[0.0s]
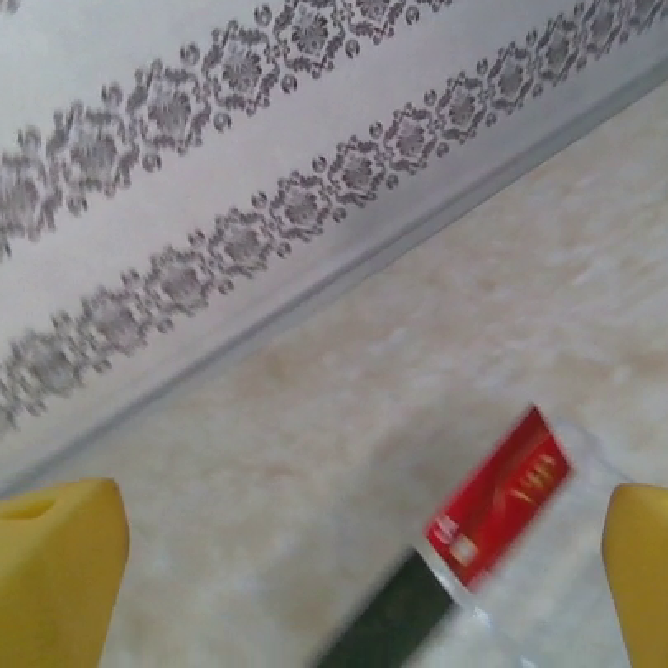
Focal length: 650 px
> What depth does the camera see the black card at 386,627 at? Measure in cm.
The camera's distance to the black card at 386,627 comes out to 27.8 cm.
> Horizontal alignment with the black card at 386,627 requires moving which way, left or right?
With respect to the fingers, the black card at 386,627 is located on the right.
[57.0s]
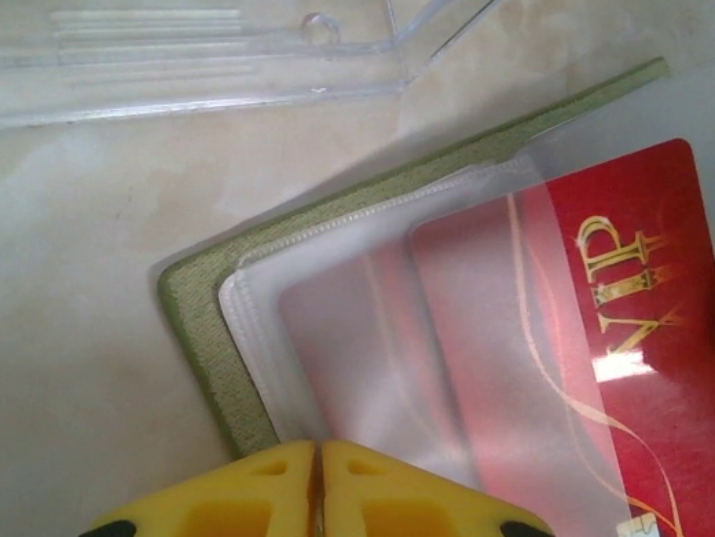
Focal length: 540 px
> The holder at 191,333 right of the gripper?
nope
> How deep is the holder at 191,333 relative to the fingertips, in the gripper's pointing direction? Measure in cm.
The holder at 191,333 lies ahead of the gripper tips, along the gripper axis, by 0.5 cm.
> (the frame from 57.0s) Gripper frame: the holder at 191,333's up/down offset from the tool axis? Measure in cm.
Aligning the fingers with the holder at 191,333, as seen in the wrist camera, takes a vertical move of 2.4 cm up.
